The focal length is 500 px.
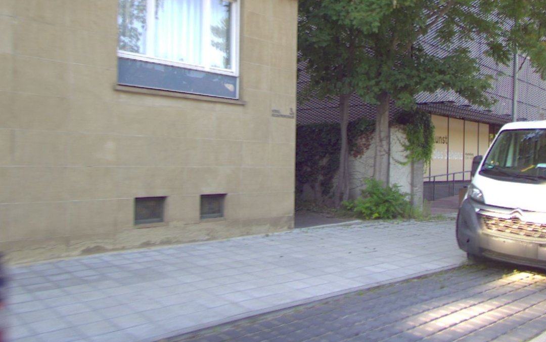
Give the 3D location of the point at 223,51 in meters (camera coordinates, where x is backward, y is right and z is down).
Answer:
(-9.11, -0.90, -2.09)

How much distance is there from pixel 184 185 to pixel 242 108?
175 centimetres

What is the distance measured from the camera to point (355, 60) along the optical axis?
13556 mm

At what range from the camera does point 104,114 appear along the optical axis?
7.14 meters

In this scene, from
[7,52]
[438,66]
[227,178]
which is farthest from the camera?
[438,66]

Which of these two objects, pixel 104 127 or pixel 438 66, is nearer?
pixel 104 127

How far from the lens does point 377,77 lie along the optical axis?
37.8ft

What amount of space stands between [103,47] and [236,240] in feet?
11.7

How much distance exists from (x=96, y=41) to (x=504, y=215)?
601 centimetres

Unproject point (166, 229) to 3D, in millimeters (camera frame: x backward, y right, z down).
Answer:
(-7890, -1672, 889)

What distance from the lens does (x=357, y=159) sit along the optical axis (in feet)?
43.3

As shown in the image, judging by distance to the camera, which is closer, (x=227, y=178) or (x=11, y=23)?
(x=11, y=23)

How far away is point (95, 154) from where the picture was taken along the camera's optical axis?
705 centimetres

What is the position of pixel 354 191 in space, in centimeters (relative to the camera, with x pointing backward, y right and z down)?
(-1329, 215, 52)

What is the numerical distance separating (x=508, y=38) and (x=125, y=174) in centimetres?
1256

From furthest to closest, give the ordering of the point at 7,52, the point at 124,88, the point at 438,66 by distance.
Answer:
the point at 438,66 → the point at 124,88 → the point at 7,52

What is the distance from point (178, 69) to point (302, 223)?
4392 mm

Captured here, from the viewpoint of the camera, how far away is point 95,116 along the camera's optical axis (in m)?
7.05

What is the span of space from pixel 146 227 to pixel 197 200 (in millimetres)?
998

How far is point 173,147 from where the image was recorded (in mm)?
7925

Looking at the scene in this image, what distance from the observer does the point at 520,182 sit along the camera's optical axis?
6.70m

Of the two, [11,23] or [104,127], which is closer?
[11,23]

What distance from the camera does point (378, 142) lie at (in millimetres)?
12203
